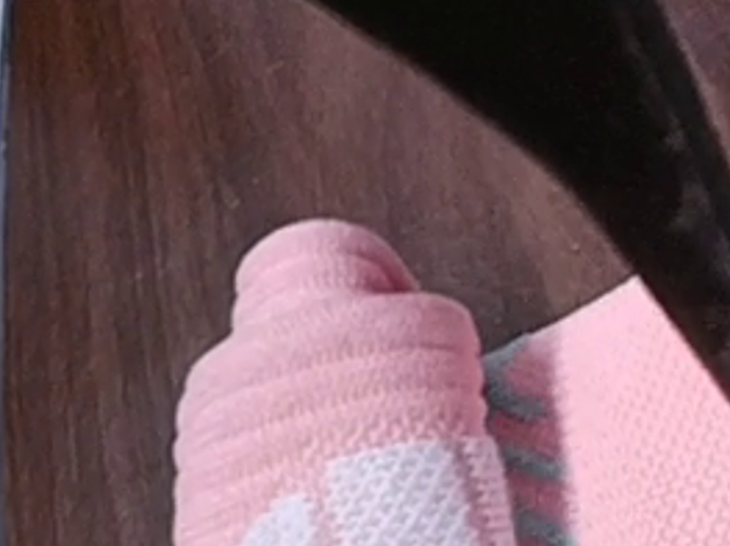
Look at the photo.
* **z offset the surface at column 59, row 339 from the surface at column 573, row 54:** 0.133 m.
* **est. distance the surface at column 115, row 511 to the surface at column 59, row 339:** 0.043 m.
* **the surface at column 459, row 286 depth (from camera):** 0.139 m.
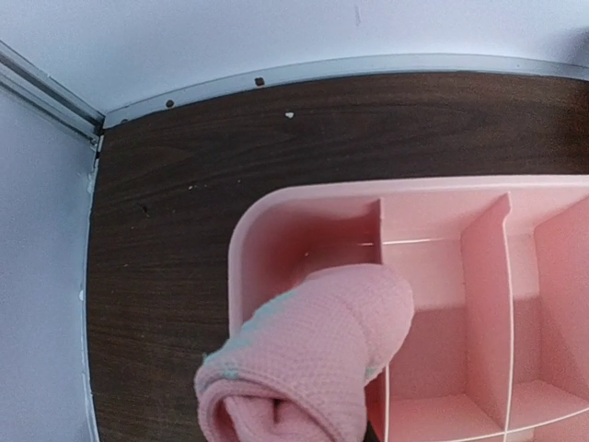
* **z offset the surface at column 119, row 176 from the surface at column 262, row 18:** 0.052 m.
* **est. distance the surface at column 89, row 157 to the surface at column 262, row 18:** 0.262 m.
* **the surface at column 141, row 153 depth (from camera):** 0.254 m.
